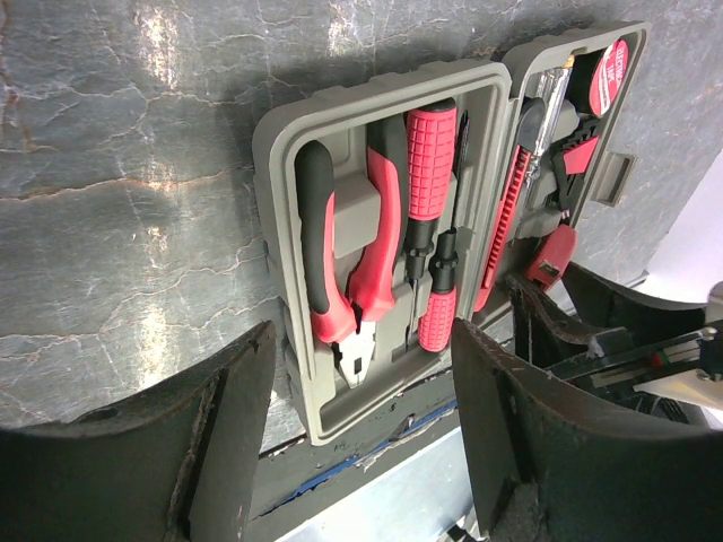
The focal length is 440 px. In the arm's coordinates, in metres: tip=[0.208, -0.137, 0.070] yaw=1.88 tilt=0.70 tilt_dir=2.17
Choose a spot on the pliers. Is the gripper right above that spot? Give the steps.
Pliers: pixel (381, 263)
Where the gripper would land: (302, 276)
Offset right in the image ≈ 0.043 m
Offset up in the image ≈ -0.016 m (as if seen from straight overhead; perspective puts the point's pixel above the landing spot)
Image right, in the arm's axes = (cos(yaw), sin(yaw)) = (cos(1.88), sin(1.88)) = (-0.304, 0.953)
Image up, in the arm's axes = (-sin(yaw), cos(yaw)) = (-0.953, -0.304)
Move = offset right × image right + offset up × image up = 0.043 × (-0.304, 0.953) + (-0.016) × (-0.953, -0.304) = (0.002, 0.046) m
New position = tip + move = (0.208, -0.137) + (0.002, 0.046) = (0.210, -0.091) m
Distance to move = √(0.002² + 0.046²) = 0.046 m
Lined up (within 0.02 m)? 0.046 ≥ 0.02, so no
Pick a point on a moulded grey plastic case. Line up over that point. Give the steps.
Moulded grey plastic case: pixel (275, 124)
Where the gripper would land: (302, 276)
Offset right in the image ≈ -0.001 m
Offset up in the image ≈ 0.059 m
Image right, in the arm's axes = (cos(yaw), sin(yaw)) = (cos(1.88), sin(1.88)) = (-0.304, 0.953)
Image up, in the arm's axes = (-sin(yaw), cos(yaw)) = (-0.953, -0.304)
Move = offset right × image right + offset up × image up = -0.001 × (-0.304, 0.953) + 0.059 × (-0.953, -0.304) = (-0.056, -0.019) m
New position = tip + move = (0.208, -0.137) + (-0.056, -0.019) = (0.152, -0.156) m
Distance to move = √((-0.056)² + (-0.019)²) = 0.059 m
Lined up before the move (within 0.02 m)? 0.059 ≥ 0.02, so no
